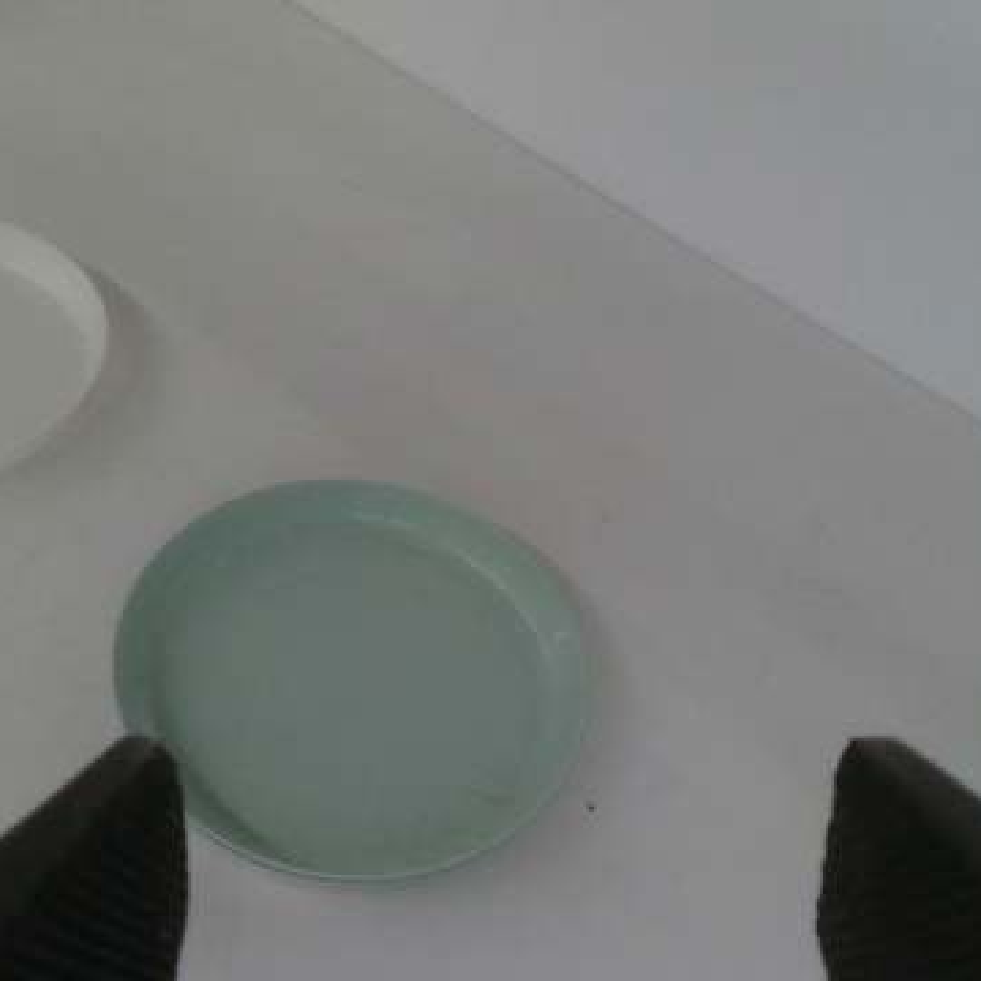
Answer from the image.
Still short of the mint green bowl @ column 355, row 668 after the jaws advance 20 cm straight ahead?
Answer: yes
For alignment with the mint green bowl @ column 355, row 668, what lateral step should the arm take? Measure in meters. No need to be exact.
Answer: left by 0.05 m
